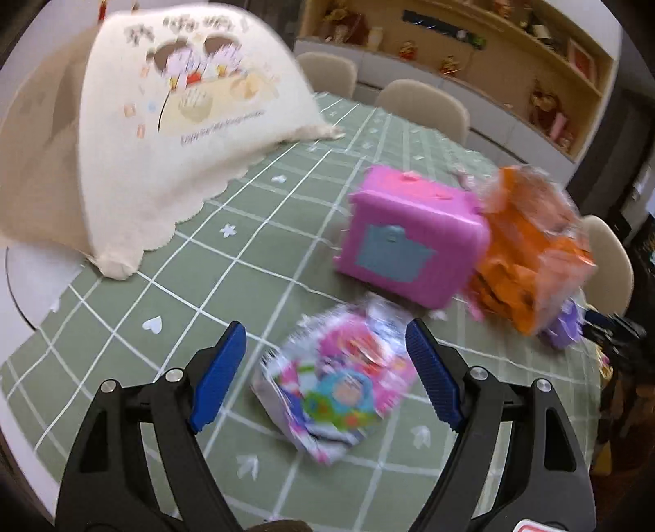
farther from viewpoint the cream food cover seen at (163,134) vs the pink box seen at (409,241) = cream food cover
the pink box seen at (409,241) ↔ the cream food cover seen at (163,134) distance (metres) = 0.22
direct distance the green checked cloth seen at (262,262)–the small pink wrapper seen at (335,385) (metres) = 0.11
